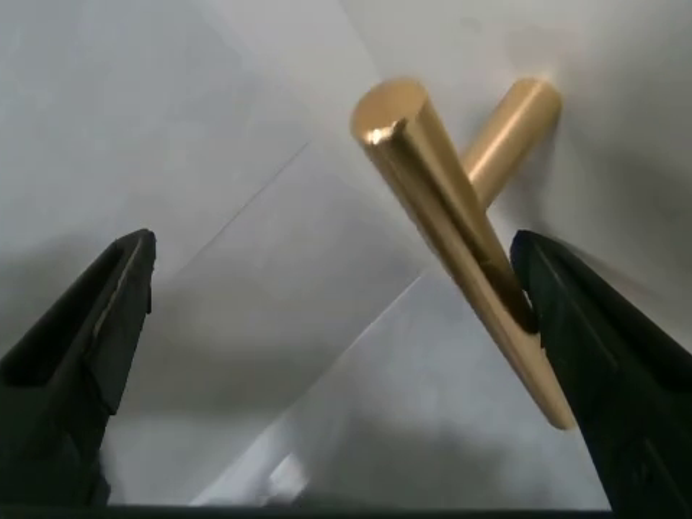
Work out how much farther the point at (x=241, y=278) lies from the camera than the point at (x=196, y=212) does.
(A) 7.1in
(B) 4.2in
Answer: (B)
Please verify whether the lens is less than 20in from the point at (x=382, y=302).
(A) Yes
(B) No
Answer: (B)
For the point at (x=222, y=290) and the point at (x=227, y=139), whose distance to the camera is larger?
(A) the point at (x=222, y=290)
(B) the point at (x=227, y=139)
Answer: (A)
